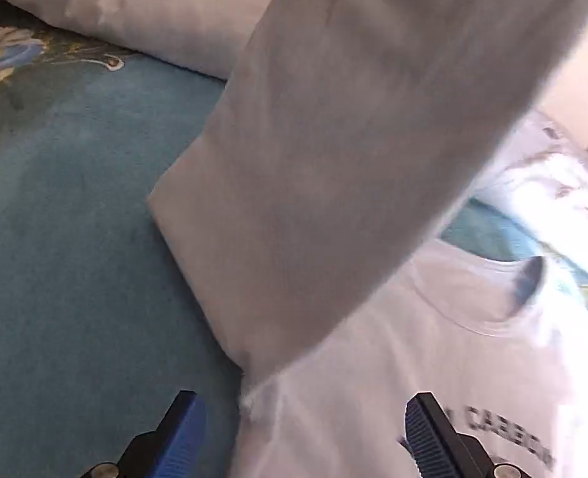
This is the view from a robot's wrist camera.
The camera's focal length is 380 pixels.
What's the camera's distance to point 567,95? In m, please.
1.317 m

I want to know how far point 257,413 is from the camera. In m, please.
0.149 m

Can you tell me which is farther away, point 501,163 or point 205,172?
point 501,163

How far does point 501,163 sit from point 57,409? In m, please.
0.415 m

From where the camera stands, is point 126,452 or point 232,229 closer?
point 126,452

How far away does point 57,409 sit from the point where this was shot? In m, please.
0.119 m

